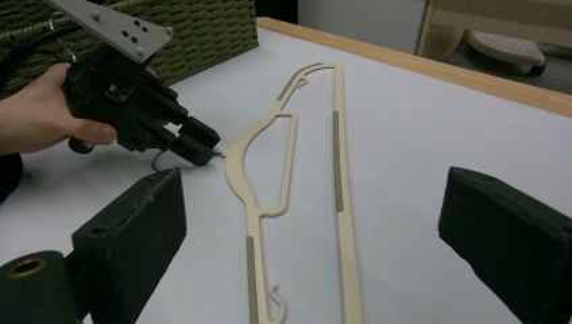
distance camera pixel (x=204, y=142)
Measure in mm. No need to be exact. 311 millimeters, roughly.
Estimate the camera's range to pixel (x=356, y=247). Measure in mm. No need to be exact. I'd say 225 millimeters.
Looking at this photo, what's the depth of pixel (x=541, y=172), in mm? No need to be exact. It's 264 millimeters away.
Say how far pixel (x=204, y=142) is from pixel (x=356, y=247). Measure in mm. No need to be exact. About 186 millimeters.
